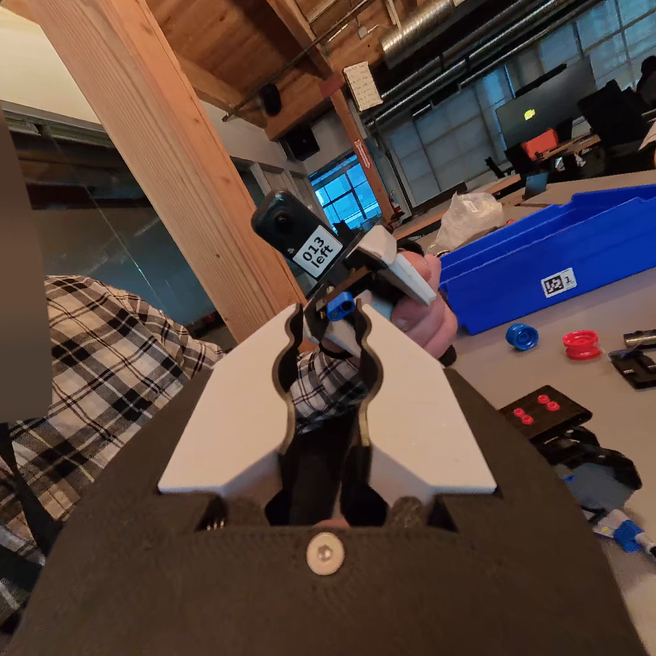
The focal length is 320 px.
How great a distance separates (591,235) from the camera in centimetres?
42.2

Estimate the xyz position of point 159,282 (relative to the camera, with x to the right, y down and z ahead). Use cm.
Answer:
(-123.8, -33.5, 234.0)

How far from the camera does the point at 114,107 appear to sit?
0.719 meters

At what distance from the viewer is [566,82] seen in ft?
15.442

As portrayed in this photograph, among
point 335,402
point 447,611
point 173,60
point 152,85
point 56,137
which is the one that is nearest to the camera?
point 447,611

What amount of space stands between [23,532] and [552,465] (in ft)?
1.055

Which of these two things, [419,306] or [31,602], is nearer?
[31,602]

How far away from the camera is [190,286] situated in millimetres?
2604

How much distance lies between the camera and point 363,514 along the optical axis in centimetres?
27.4

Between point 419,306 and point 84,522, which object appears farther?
point 419,306

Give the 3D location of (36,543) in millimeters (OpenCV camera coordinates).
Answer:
(-182, 135, 195)

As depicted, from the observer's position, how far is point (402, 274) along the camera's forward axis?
17.9cm

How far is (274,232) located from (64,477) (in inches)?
9.65

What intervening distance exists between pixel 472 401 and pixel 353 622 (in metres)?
0.057

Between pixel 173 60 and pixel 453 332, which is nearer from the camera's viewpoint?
pixel 453 332

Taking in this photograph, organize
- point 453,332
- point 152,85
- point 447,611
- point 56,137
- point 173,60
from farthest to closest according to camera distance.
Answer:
point 56,137, point 173,60, point 152,85, point 453,332, point 447,611

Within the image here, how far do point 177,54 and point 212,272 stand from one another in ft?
13.412

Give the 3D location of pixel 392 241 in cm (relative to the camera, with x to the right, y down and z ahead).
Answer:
(3.6, -4.8, 17.5)

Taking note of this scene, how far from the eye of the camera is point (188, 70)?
355.9 centimetres

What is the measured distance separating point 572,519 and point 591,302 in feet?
1.600

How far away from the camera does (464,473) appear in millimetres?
65

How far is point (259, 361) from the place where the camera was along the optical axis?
96 mm

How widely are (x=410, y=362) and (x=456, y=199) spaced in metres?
0.977
